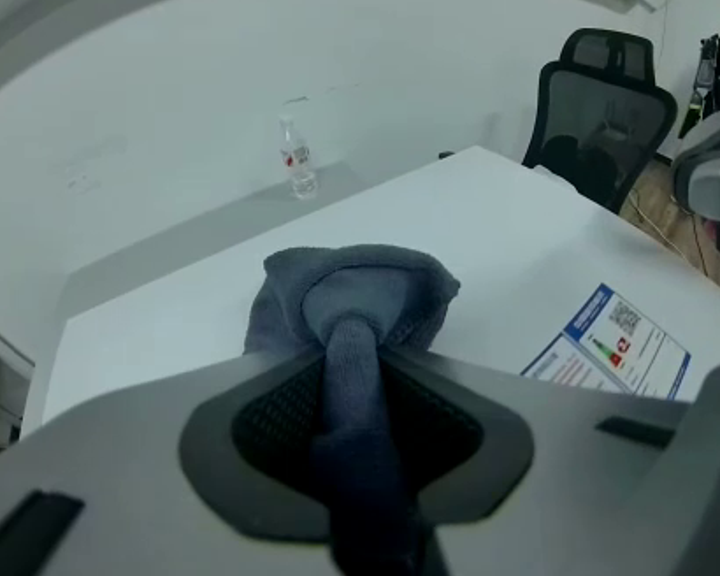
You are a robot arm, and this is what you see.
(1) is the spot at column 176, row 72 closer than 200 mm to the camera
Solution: no
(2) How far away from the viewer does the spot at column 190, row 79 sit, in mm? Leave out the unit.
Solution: 435
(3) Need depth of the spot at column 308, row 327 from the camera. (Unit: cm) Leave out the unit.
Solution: 11.7
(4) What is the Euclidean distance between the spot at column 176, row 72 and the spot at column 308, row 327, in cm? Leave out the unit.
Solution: 71.3
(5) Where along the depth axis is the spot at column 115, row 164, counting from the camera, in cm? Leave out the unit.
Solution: 48.0
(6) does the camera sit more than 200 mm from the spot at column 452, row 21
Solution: yes
